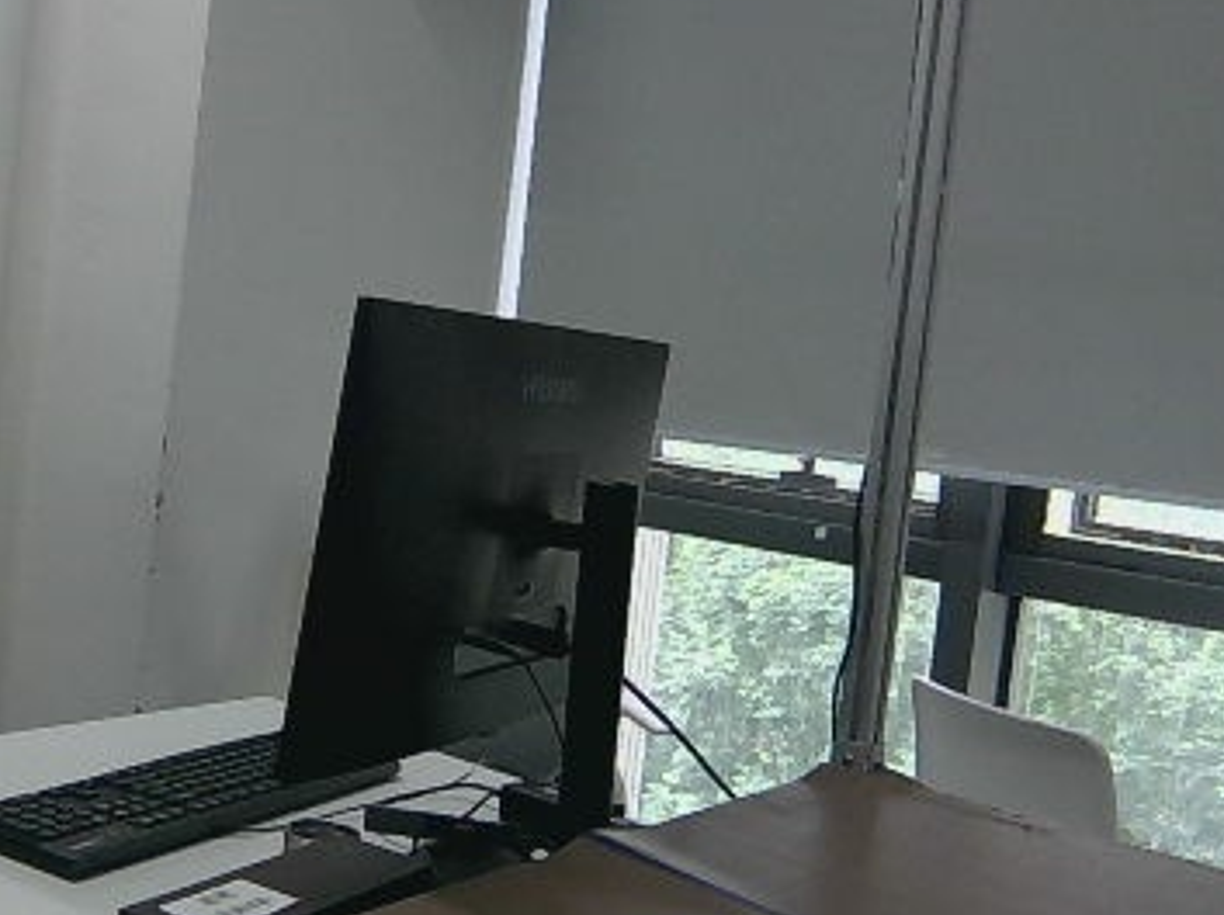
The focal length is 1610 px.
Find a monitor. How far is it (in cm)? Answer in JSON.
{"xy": [494, 434], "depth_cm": 115.1}
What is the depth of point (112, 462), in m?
2.388
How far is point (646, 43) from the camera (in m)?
2.793
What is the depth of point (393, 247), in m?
2.681
